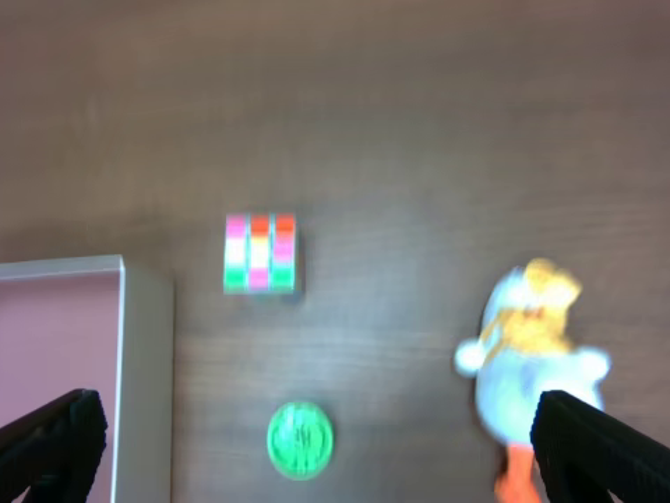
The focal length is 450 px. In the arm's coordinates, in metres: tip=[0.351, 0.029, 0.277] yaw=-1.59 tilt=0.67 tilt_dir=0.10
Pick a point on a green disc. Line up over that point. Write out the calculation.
Green disc: at (302, 435)
Spot straight below the gripper: (346, 375)
Offset right in the picture ≈ -0.034 m
Offset up in the picture ≈ -0.044 m
Picture right, in the arm's axes = (cos(yaw), sin(yaw)) = (cos(-1.59), sin(-1.59)) = (-0.019, -1.000)
Picture up, in the arm's axes = (-sin(yaw), cos(yaw)) = (1.000, -0.019)
Move = offset right * picture right + offset up * picture up = -0.034 * (-0.019, -1.000) + (-0.044) * (1.000, -0.019) = (-0.043, 0.035) m
New position = tip + move = (0.351, 0.029) + (-0.043, 0.035) = (0.308, 0.064) m
Distance to move = sqrt((-0.043)^2 + 0.035^2) = 0.055 m
Already lined up (within 0.02 m)? 0.055 >= 0.02, so no
